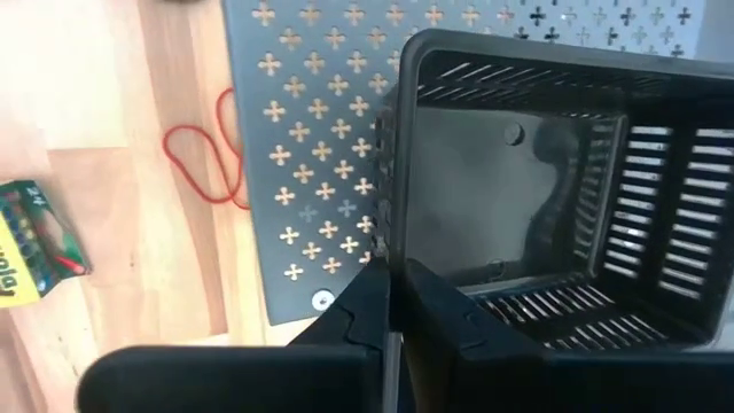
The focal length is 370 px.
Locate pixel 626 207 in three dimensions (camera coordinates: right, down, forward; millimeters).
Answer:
(134, -1, 187)

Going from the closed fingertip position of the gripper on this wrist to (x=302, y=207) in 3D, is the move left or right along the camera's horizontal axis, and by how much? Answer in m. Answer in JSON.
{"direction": "left", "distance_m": 0.035}

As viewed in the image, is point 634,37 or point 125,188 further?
point 125,188

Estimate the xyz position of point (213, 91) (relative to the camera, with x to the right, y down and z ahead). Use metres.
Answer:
(-0.101, -0.079, 0.249)

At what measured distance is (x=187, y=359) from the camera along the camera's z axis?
0.034 metres

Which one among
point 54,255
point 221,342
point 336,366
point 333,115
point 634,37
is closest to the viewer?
point 336,366

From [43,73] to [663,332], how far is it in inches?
14.00

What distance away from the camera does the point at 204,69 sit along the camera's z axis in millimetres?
243

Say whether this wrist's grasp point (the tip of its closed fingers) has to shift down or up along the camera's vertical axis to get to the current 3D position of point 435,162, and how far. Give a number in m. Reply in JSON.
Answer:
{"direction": "up", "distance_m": 0.038}

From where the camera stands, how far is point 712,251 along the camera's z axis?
0.507ft

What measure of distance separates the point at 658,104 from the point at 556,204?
0.189ft

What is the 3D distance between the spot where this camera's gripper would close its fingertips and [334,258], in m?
0.052

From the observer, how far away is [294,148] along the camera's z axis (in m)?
0.139

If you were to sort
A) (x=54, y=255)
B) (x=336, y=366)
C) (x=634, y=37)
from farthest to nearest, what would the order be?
(x=54, y=255), (x=634, y=37), (x=336, y=366)

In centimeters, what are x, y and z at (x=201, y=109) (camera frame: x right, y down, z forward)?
(-11.0, -6.7, 25.0)

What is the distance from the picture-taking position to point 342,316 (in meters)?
0.068

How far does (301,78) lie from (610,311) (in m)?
0.177

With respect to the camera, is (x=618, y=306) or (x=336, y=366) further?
(x=618, y=306)

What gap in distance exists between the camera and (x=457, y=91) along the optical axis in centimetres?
12.8

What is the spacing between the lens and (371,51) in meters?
0.136

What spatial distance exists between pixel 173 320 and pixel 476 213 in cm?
24.5

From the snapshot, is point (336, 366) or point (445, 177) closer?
point (336, 366)

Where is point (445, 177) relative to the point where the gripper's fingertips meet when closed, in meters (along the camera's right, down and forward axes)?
(0.024, -0.032, 0.047)

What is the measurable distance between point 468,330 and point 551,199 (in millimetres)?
139

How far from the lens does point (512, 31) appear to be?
14.8 centimetres

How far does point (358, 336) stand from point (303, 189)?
9.0 centimetres

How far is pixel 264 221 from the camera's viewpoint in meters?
0.144
